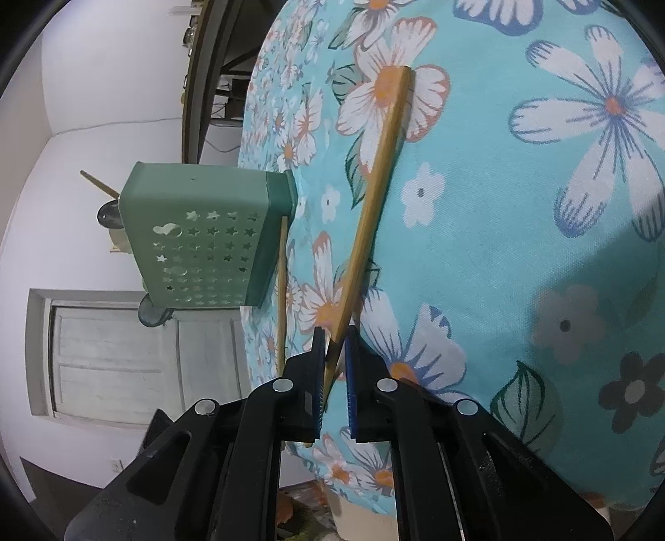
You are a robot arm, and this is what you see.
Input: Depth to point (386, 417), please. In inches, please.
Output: about 2.7 in
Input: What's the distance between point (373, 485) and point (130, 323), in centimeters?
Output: about 186.7 cm
